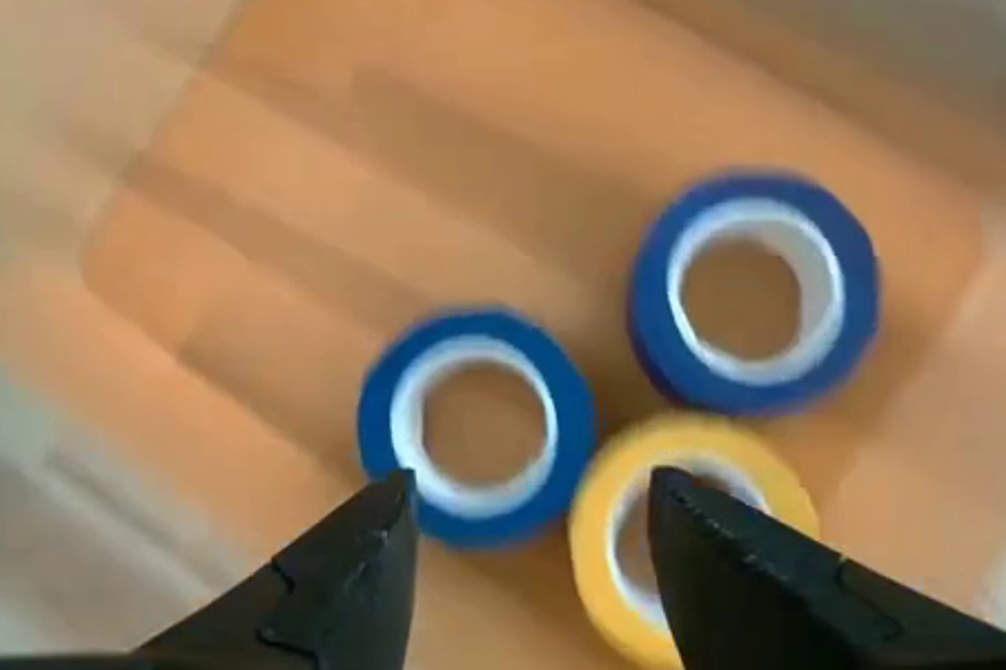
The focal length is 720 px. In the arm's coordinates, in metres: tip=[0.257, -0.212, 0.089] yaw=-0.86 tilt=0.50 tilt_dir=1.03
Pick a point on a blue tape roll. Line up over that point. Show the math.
Blue tape roll: at (468, 515)
Spot straight below the gripper: (563, 480)
Gap right in the picture ≈ -0.023 m
Gap up in the picture ≈ -0.009 m
Picture right, in the arm's axes = (cos(yaw), sin(yaw)) = (cos(-0.86), sin(-0.86)) = (0.652, -0.758)
Picture up, in the arm's axes = (-sin(yaw), cos(yaw)) = (0.758, 0.652)
Move = gap right × picture right + gap up × picture up = -0.023 × (0.652, -0.758) + (-0.009) × (0.758, 0.652) = (-0.022, 0.012) m
Goal = tip + move = (0.257, -0.212) + (-0.022, 0.012) = (0.235, -0.200) m
Distance to move = √((-0.022)² + 0.012²) = 0.025 m
Lined up before the move (within 0.02 m)? 0.025 ≥ 0.02, so no
